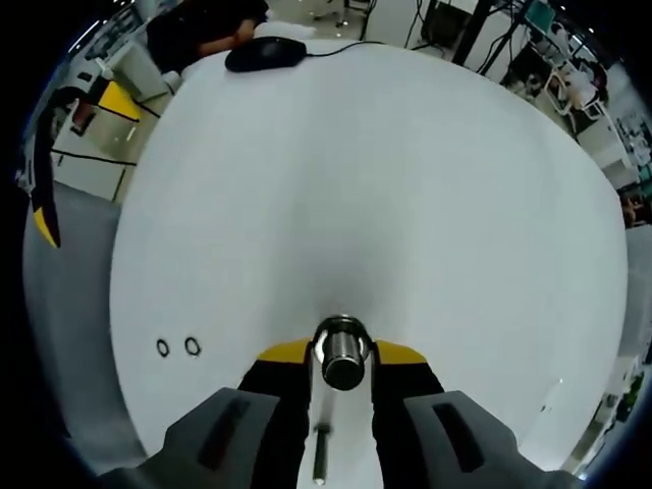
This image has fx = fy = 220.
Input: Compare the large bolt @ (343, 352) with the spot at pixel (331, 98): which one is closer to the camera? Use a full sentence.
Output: Looking at the large bolt @ (343, 352) and the spot at pixel (331, 98), what sits nearer the lens is the large bolt @ (343, 352).
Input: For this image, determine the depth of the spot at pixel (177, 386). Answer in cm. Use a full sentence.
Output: Looking through the camera, the spot at pixel (177, 386) is about 13.7 centimeters away.
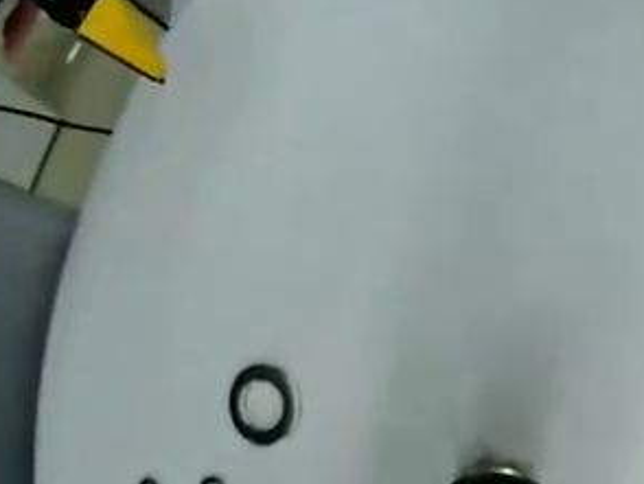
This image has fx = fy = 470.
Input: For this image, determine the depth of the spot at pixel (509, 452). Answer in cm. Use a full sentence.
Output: Looking through the camera, the spot at pixel (509, 452) is about 15.3 centimeters away.
